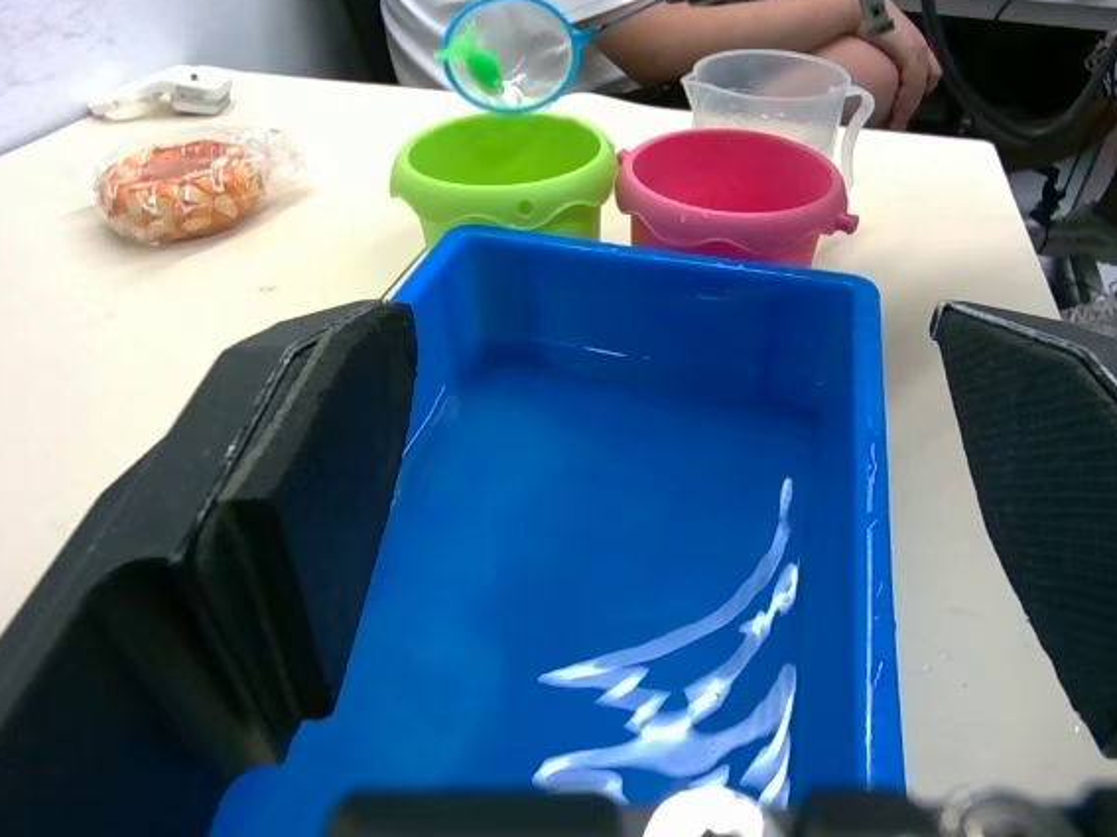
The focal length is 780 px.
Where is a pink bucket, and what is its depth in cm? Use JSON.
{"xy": [708, 192], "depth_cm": 43.2}
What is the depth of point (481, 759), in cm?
22.5
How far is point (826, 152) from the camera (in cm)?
43.2
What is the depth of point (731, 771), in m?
0.22
